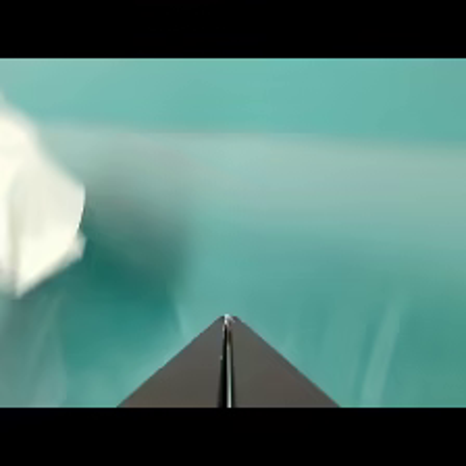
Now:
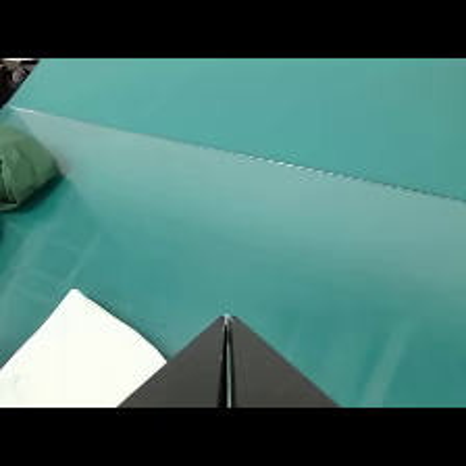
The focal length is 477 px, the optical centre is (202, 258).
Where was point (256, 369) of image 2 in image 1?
on the gripper
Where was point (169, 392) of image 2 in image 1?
on the gripper
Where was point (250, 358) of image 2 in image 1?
on the gripper
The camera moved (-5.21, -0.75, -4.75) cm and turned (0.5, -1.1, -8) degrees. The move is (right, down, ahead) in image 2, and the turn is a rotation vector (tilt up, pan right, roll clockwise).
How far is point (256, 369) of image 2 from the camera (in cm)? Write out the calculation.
In image 1: it moves with the camera, so can't triangulate
Depth ≈ 12.2 cm
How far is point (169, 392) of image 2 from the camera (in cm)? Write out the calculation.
In image 1: it moves with the camera, so can't triangulate
Depth ≈ 10.9 cm
